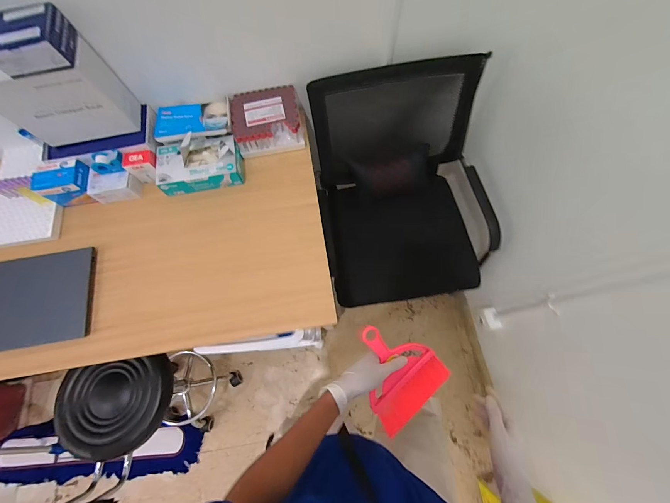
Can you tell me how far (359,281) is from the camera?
958 millimetres

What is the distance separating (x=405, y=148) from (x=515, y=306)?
60.7 cm

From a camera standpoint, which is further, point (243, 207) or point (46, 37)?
point (243, 207)

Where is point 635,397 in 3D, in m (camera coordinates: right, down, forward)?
(0.664, 0.323, 0.651)

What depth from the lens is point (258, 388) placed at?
1.234 metres

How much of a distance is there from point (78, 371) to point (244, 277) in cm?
48.8

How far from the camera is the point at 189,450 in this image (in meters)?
1.143

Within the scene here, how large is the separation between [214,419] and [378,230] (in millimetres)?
1002

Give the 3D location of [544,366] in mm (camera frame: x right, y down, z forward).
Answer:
(630, 346, 884)

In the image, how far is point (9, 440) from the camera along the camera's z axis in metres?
1.137

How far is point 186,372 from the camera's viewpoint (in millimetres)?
1145

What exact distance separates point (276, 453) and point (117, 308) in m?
0.528

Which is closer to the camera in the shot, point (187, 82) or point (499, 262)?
point (187, 82)

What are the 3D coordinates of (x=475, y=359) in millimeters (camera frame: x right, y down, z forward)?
(573, 440, 1200)

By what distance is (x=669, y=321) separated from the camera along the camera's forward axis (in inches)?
22.23

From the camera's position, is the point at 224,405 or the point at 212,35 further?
the point at 224,405

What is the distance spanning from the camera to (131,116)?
2.184 ft

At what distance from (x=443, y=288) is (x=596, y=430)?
0.507 meters

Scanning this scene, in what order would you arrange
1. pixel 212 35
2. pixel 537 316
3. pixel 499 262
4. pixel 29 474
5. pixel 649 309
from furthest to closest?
1. pixel 29 474
2. pixel 499 262
3. pixel 537 316
4. pixel 212 35
5. pixel 649 309

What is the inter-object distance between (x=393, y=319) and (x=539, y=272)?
616 millimetres

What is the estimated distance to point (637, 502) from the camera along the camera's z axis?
0.661 m

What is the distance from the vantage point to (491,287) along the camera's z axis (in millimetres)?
1008

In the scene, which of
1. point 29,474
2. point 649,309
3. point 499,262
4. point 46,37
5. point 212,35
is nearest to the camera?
point 46,37
